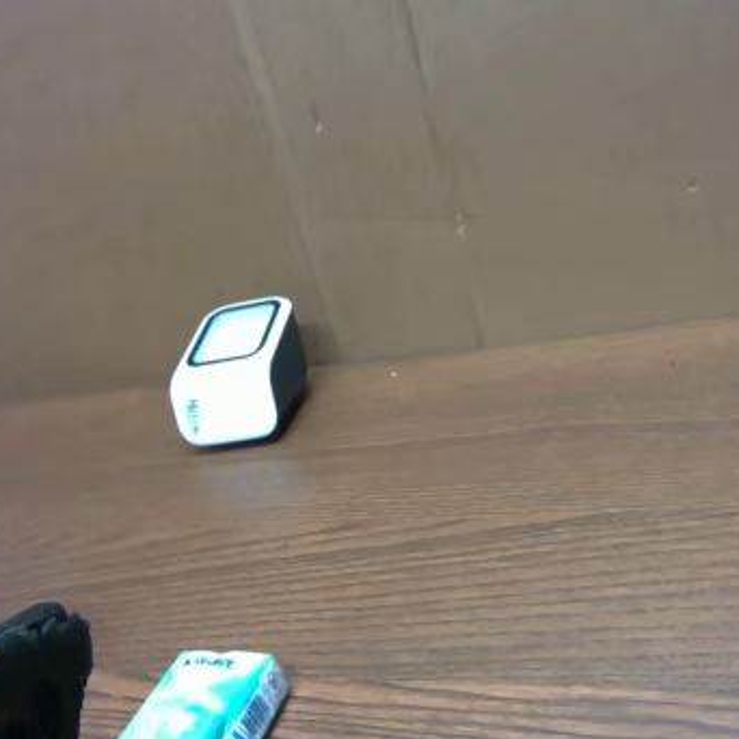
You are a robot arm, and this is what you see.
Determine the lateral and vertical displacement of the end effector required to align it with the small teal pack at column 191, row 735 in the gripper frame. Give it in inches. Move 4 in to the left and 7 in down.
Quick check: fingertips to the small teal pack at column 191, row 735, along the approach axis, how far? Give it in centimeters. Something like 13 cm.
